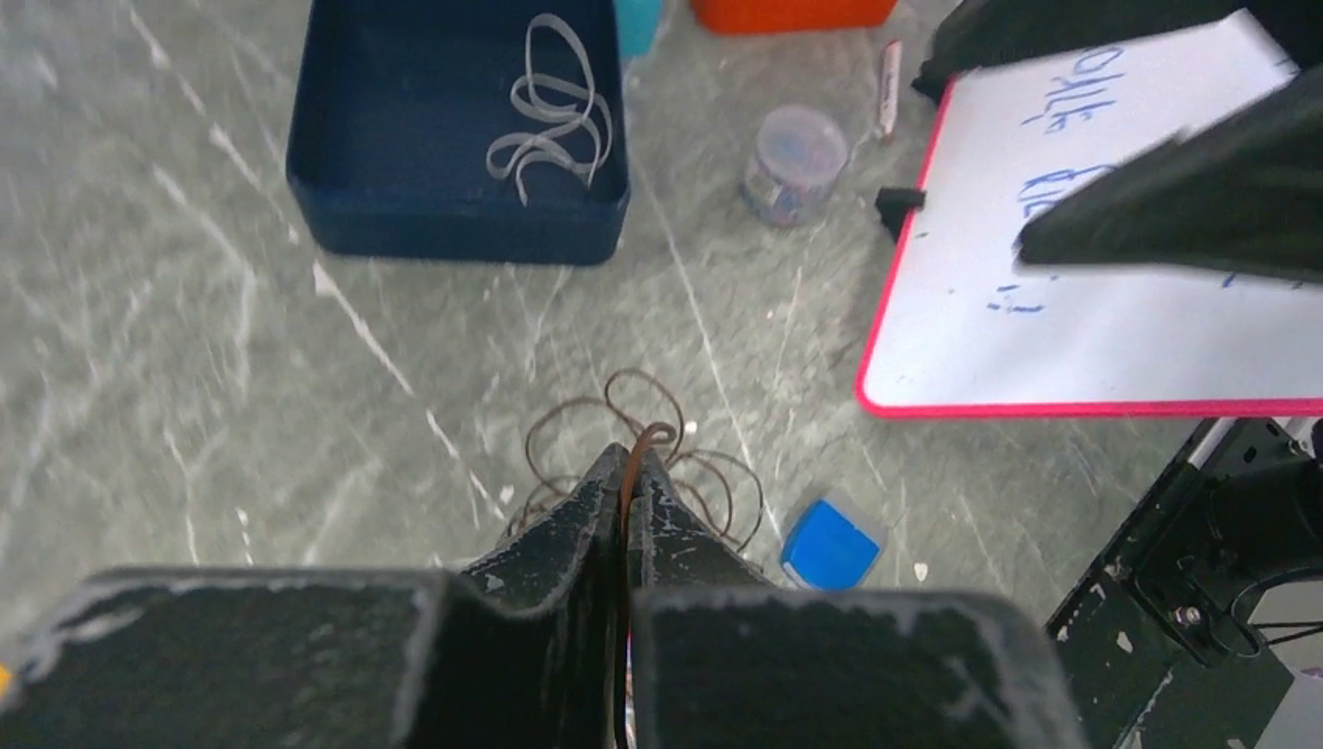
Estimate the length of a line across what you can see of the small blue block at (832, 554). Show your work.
Real span: about 4.5 cm
Edge pixels: (794, 526), (862, 577)
Span in pixels = sqrt((862 - 794)^2 + (577 - 526)^2) = 85 px
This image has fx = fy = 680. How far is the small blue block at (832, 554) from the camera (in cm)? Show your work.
Distance = focal length * real span / span in pixels = 680 * 4.5 / 85 = 36.0 cm
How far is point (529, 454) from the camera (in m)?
0.369
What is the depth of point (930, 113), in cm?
55.1
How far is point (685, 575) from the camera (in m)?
0.079
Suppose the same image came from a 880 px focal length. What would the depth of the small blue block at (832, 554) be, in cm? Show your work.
Distance = focal length * real span / span in pixels = 880 * 4.5 / 85 = 46.6 cm
